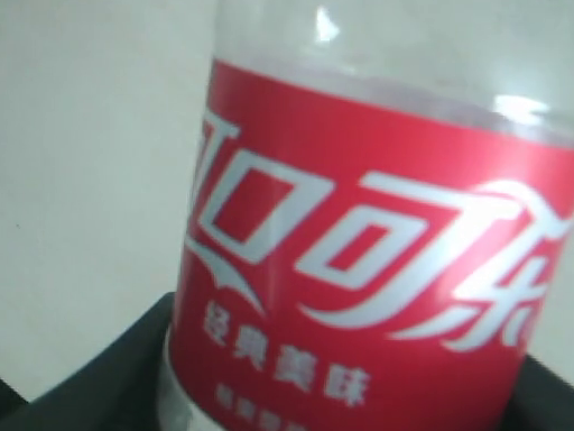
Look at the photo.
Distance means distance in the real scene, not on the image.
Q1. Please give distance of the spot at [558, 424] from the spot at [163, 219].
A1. 0.225 m

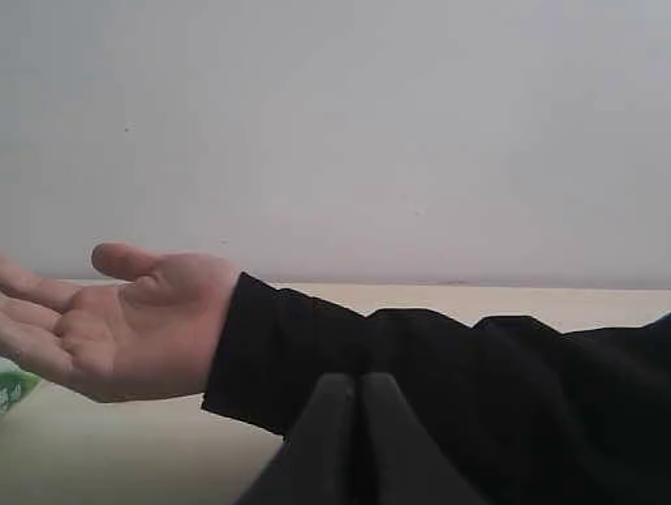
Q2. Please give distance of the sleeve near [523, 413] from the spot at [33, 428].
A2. 0.360 m

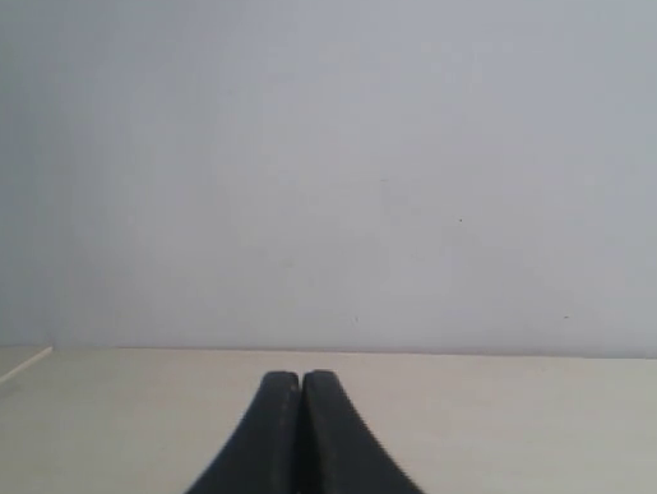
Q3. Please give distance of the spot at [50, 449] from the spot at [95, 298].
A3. 0.287 m

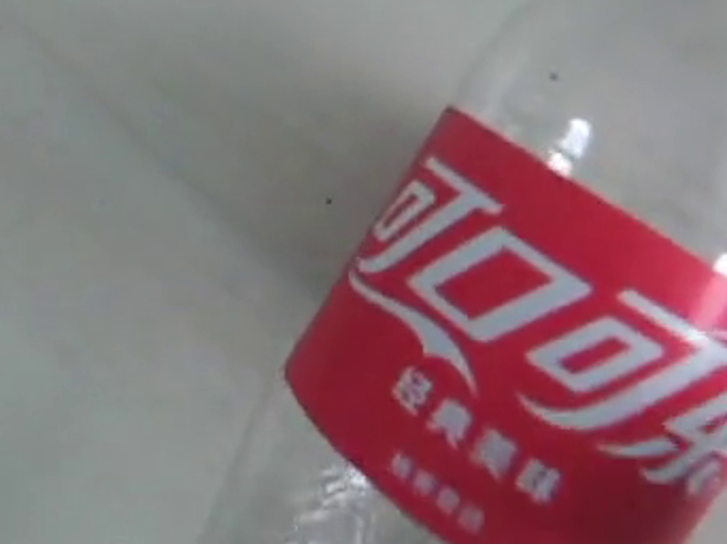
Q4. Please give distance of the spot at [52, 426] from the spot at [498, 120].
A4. 0.122 m

